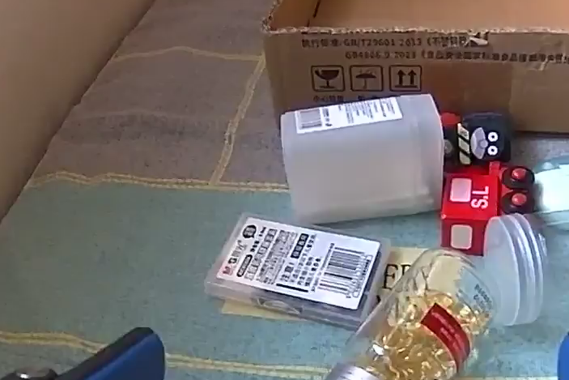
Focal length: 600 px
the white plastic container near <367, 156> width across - 0.082 m
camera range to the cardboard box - 0.344 m
